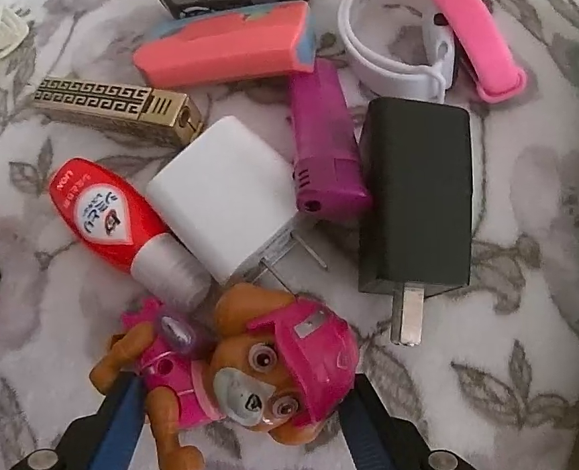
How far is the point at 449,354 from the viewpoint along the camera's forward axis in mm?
128

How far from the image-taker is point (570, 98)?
150 millimetres

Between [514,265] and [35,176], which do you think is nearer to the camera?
[514,265]

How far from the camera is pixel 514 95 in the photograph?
0.152m

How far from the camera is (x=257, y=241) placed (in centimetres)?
11.9

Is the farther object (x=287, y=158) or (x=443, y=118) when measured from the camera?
(x=287, y=158)

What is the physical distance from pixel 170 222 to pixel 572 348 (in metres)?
0.150

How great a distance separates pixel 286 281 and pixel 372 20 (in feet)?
0.412

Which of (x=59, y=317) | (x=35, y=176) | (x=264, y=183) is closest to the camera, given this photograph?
(x=264, y=183)

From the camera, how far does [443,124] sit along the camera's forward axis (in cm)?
10.6

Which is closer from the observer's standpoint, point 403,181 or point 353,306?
point 403,181

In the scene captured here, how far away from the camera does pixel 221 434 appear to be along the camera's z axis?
12.8cm

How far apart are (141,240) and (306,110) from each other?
71mm

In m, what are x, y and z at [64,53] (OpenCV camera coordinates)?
(-0.120, -0.104, 0.188)

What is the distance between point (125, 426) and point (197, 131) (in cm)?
11.5

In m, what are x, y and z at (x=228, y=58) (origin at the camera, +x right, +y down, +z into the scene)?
(-0.021, -0.065, 0.141)

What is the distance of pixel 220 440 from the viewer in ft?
0.417

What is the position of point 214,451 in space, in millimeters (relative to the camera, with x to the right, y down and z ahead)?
(-24, 74, 126)

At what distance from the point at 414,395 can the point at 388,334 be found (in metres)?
0.023

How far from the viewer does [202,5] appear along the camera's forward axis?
6.25 inches

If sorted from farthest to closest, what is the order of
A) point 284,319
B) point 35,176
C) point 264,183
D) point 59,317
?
point 35,176, point 59,317, point 264,183, point 284,319

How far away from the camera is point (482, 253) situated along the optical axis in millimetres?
136

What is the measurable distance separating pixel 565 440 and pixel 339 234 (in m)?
0.117
